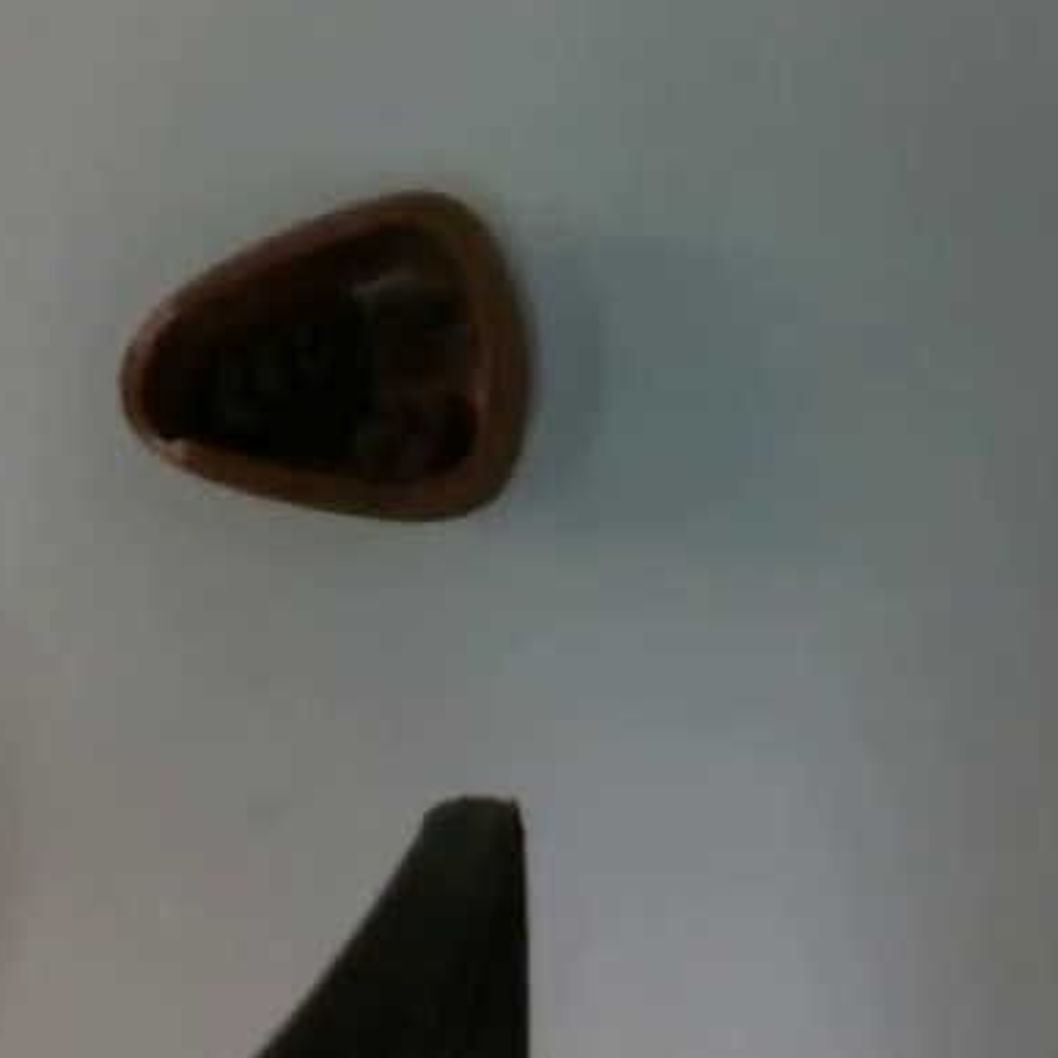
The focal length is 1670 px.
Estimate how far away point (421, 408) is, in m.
0.379
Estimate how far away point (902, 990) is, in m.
0.366
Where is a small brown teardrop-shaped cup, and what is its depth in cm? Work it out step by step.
Pixel: (339, 369)
Edge pixels: (127, 355), (526, 355)
Size in pixels = 526 - 127 = 399 px
True size ≈ 9.3 cm
Depth = focal length · true size / size in pixels = 1670 · 9.3 / 399 = 38.9 cm
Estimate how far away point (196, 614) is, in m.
0.397
